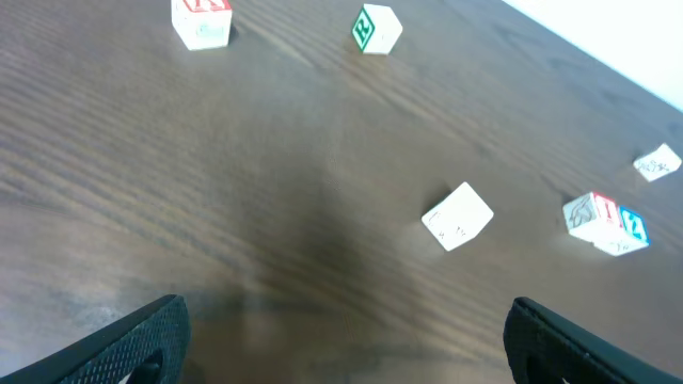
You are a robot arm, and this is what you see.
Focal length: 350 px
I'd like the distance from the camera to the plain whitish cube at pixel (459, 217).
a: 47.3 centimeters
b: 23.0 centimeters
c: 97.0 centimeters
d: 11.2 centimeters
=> b
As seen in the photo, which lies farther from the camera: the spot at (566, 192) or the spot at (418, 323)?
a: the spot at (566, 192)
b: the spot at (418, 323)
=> a
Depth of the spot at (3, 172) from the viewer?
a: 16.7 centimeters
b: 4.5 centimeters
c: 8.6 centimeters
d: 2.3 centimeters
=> a
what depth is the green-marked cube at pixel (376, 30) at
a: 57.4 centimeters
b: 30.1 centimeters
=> b
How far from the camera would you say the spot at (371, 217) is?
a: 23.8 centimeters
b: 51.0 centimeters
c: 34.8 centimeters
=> a
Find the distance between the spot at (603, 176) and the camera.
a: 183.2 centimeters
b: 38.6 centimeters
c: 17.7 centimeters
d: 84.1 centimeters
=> b
